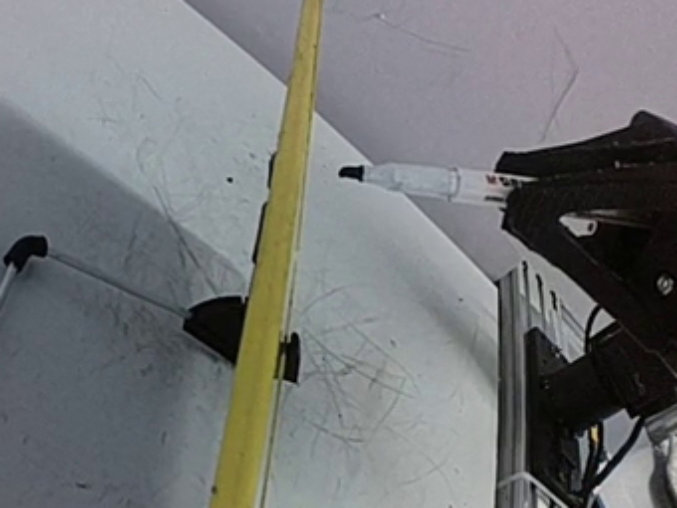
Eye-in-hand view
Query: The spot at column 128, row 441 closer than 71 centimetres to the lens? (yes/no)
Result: yes
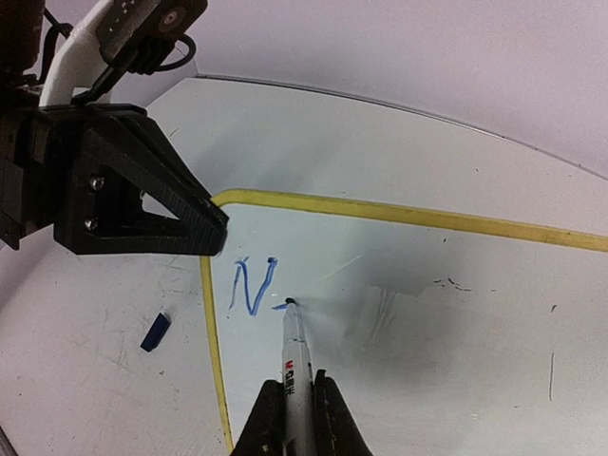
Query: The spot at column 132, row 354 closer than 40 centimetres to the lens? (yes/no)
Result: yes
